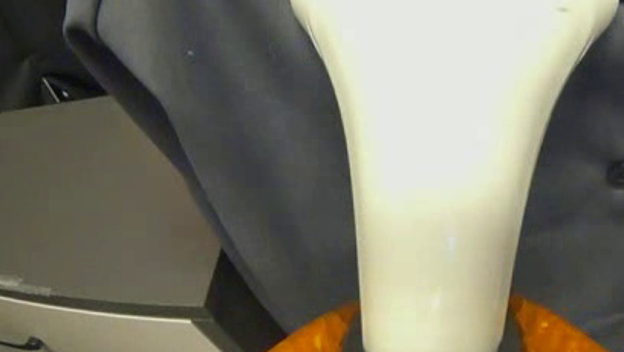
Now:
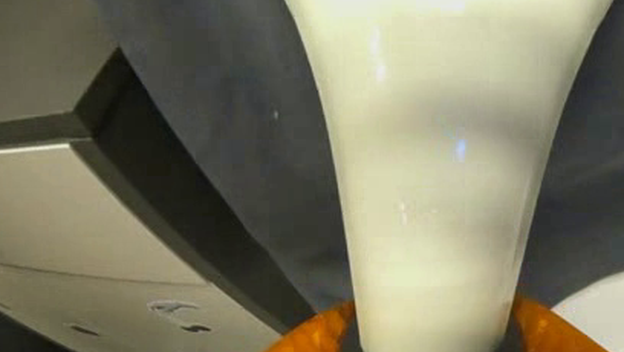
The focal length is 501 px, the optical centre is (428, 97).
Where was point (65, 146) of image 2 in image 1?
[186, 322]
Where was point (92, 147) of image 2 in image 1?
[211, 324]
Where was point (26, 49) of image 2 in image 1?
[118, 226]
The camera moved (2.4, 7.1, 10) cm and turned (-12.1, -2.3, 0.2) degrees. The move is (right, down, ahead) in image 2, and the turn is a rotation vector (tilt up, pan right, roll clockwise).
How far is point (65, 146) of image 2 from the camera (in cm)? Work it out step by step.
Match in image 1: (186, 322)
Lens distortion: too large to triangulate
Depth ≈ 16.6 cm
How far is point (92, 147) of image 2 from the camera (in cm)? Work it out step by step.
Match in image 1: (211, 324)
Lens distortion: too large to triangulate
Depth ≈ 17.2 cm
